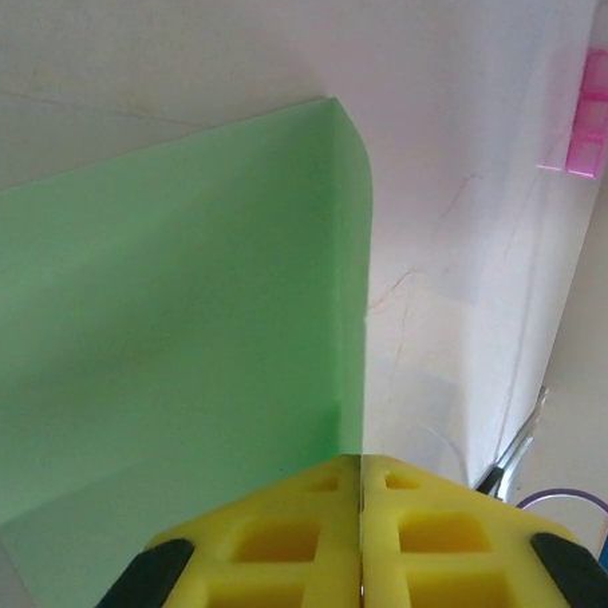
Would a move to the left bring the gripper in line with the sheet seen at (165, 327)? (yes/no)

Yes

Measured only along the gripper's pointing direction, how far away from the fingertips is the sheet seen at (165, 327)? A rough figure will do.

About 0.02 m

